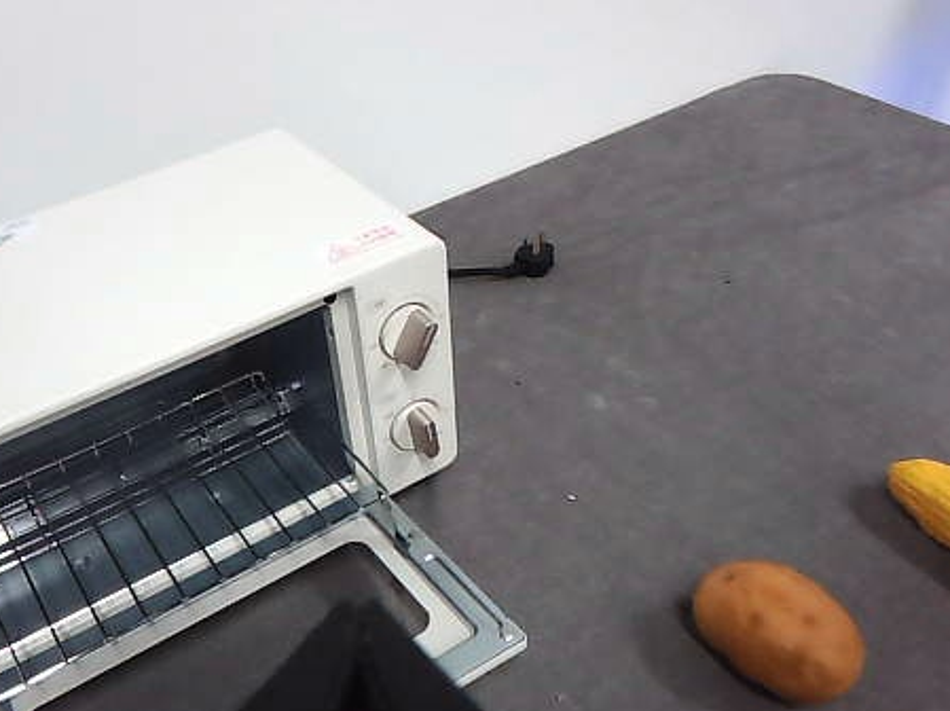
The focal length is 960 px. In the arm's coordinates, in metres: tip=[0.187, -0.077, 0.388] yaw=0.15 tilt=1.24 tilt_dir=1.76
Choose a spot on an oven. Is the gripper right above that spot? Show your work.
Oven: at (89, 384)
Going straight down, the gripper lands: below the picture
Error right in the picture ≈ -0.155 m
Error up in the picture ≈ 0.308 m
Picture right, in the arm's axes = (cos(yaw), sin(yaw)) = (cos(0.15), sin(0.15)) = (0.989, 0.149)
Picture up, in the arm's axes = (-sin(yaw), cos(yaw)) = (-0.149, 0.989)
Move = error right × picture right + error up × picture up = -0.155 × (0.989, 0.149) + 0.308 × (-0.149, 0.989) = (-0.199, 0.282) m
New position = tip + move = (0.187, -0.077) + (-0.199, 0.282) = (-0.012, 0.205) m
Distance to move = √((-0.199)² + 0.282²) = 0.345 m
Lined up (within 0.02 m)? 0.345 ≥ 0.02, so no
